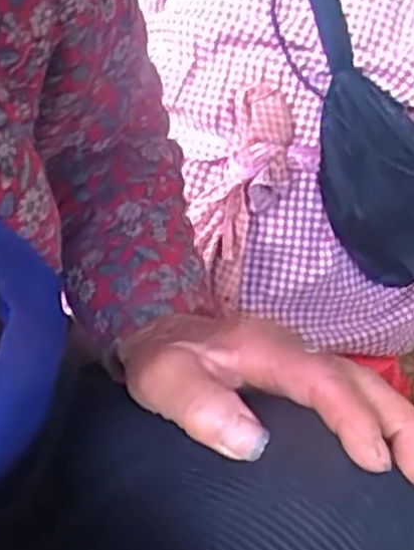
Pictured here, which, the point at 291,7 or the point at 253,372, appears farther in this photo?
the point at 291,7

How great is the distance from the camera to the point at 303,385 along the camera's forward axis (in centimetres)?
28.8

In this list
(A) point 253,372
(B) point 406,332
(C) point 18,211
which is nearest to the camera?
(C) point 18,211

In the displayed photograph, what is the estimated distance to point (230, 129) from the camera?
757 mm

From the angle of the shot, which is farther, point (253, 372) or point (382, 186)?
point (382, 186)

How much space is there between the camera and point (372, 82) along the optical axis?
743mm

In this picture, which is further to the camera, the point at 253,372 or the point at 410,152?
the point at 410,152

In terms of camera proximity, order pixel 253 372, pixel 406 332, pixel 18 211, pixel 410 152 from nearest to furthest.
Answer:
pixel 18 211 → pixel 253 372 → pixel 410 152 → pixel 406 332

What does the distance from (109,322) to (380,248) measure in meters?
0.484

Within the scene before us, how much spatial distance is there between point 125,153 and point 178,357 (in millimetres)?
166

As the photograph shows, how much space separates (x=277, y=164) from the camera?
74.8cm

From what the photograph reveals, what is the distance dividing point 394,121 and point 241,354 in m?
0.492

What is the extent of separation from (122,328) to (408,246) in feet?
1.643

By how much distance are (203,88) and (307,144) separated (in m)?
0.122

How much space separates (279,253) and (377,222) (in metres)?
0.106

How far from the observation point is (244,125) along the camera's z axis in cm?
75.0

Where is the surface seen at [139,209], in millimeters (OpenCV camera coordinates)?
(-37, -36, 403)

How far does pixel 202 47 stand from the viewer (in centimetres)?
76.7

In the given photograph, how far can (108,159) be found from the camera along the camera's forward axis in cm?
42.2

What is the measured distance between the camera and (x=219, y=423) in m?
0.288

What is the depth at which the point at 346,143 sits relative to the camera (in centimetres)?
72.1

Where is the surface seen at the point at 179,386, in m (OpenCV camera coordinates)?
(-0.011, 0.045, 0.294)

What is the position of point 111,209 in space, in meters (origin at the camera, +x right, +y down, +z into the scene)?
(-0.051, -0.035, 0.398)
